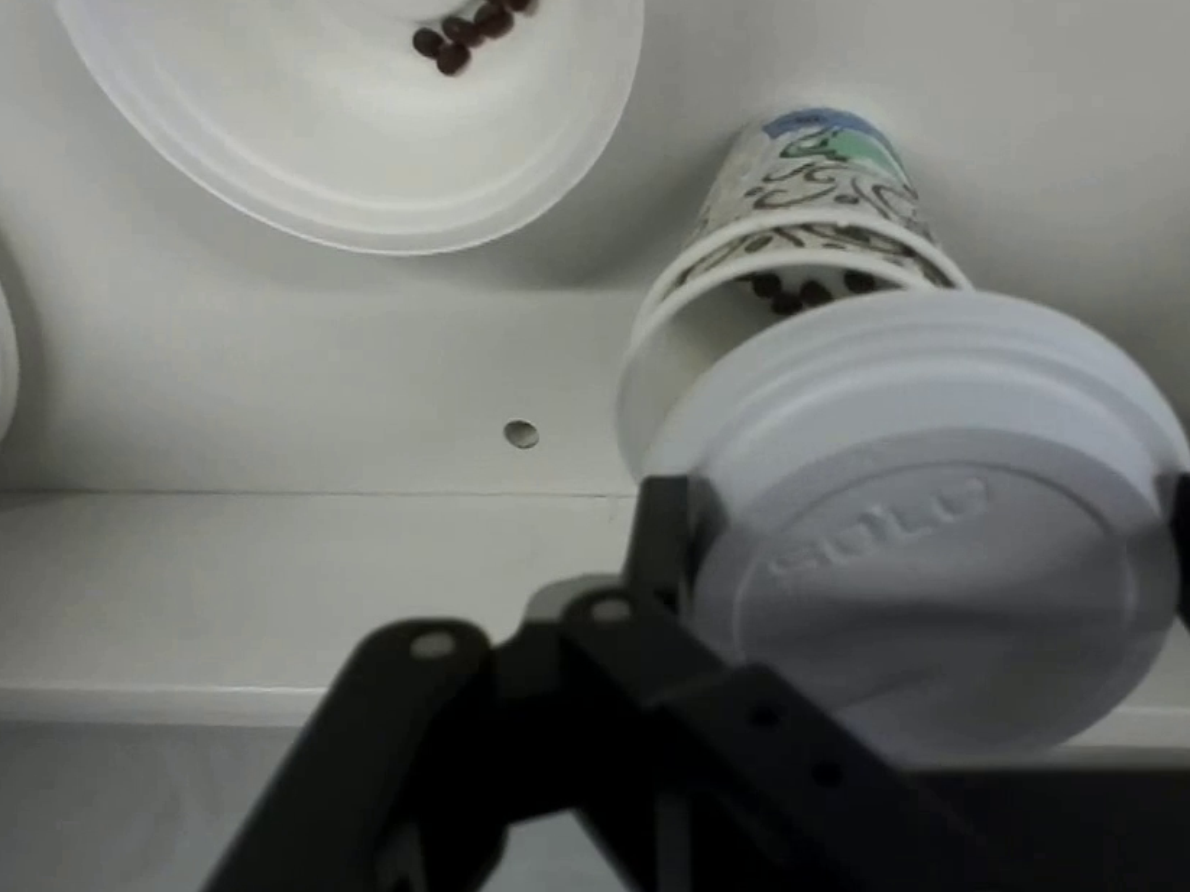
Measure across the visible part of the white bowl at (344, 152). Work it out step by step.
Physical size ≈ 14.8 cm
Edge pixels: (84, 59), (636, 59)
Size in pixels = 636 - 84 = 552 px
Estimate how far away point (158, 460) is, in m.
0.44
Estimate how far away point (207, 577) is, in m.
0.41
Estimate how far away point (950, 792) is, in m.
0.09
